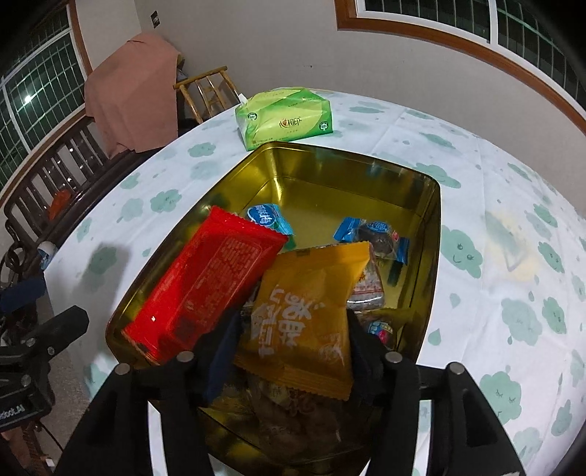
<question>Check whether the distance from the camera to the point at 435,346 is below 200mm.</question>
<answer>Yes.</answer>
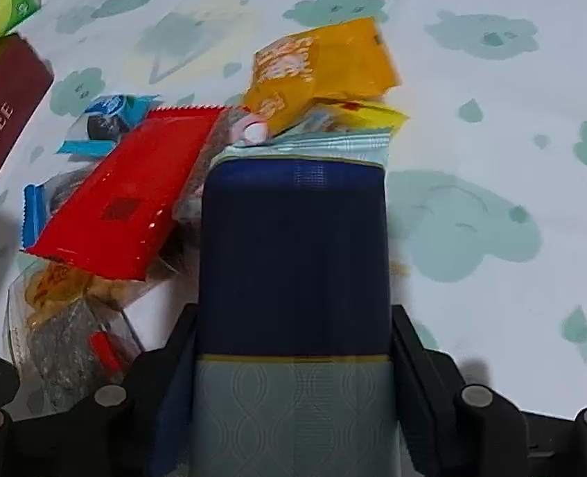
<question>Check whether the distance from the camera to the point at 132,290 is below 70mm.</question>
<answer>No.</answer>
